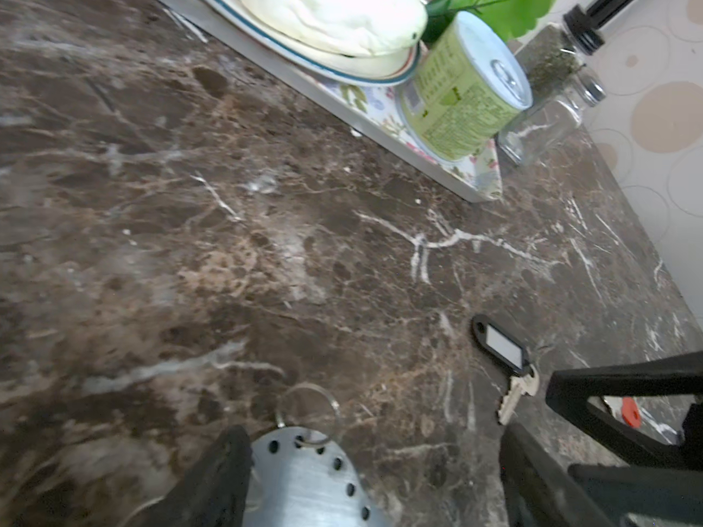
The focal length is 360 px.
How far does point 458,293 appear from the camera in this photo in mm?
221

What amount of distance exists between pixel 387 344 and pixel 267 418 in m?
0.07

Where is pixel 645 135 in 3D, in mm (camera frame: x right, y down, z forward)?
(497, -202, 574)

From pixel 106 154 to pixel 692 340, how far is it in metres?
0.63

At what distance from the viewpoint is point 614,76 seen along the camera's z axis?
598 millimetres

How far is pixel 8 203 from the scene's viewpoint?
116mm

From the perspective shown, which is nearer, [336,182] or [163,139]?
[163,139]

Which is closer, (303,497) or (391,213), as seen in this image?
(303,497)

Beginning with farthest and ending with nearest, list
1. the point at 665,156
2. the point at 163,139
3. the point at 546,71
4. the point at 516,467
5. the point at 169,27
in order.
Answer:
the point at 665,156, the point at 546,71, the point at 169,27, the point at 163,139, the point at 516,467

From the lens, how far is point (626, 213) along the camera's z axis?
1.652ft

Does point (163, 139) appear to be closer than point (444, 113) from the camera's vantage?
Yes

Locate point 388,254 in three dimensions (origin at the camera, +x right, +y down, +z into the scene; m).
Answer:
(0.021, -0.005, 0.200)

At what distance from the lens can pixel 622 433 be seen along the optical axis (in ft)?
0.50

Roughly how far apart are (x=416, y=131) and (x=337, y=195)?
0.308 feet

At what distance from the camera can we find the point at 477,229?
0.26m

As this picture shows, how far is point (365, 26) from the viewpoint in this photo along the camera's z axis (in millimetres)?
200

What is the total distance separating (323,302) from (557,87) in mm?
285

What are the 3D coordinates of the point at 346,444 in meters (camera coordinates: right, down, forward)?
(-0.001, 0.066, 0.147)

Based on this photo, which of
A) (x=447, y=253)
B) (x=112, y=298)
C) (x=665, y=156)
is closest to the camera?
(x=112, y=298)

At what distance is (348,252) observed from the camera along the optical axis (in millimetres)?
184

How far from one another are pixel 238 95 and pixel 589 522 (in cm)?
19.7

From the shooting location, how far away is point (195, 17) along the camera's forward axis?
0.18 metres

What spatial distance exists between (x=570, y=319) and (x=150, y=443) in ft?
0.96
